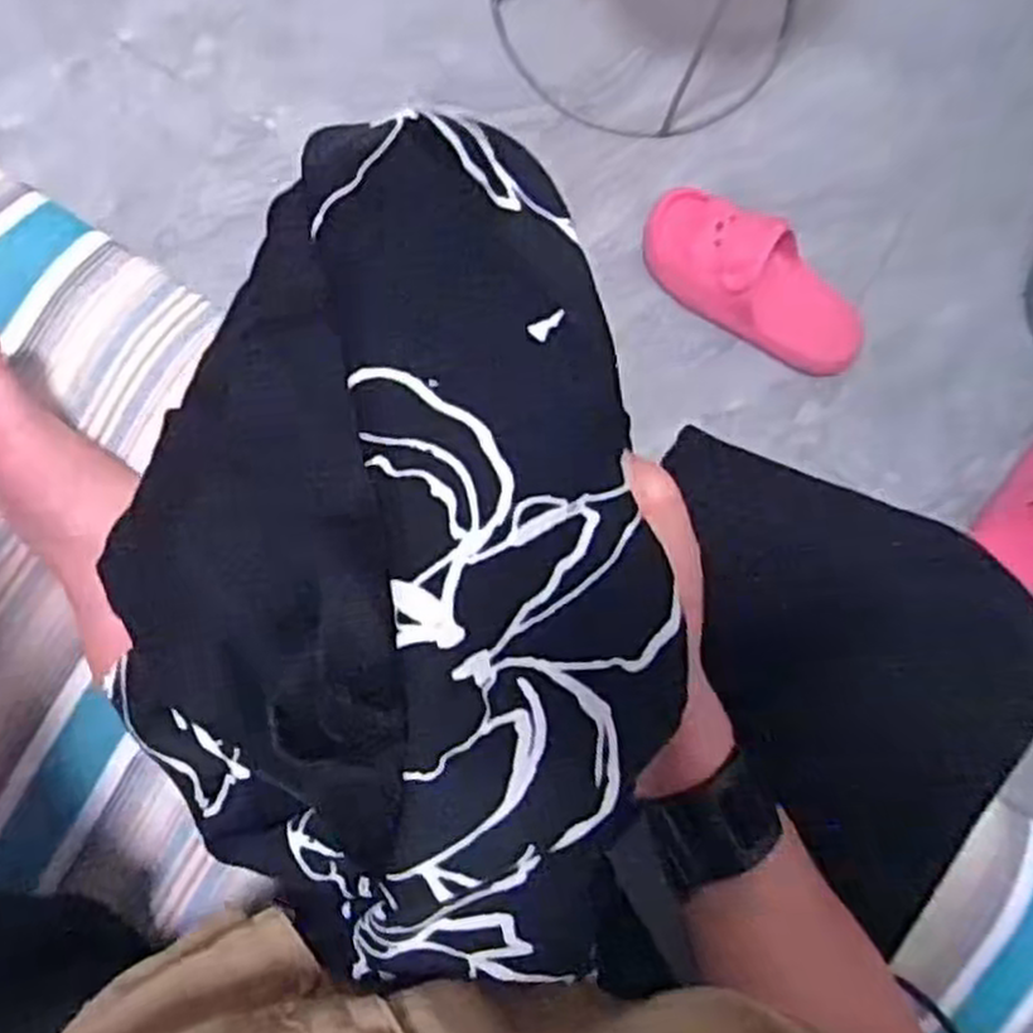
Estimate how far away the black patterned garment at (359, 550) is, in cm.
26.7
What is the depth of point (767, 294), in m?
0.961
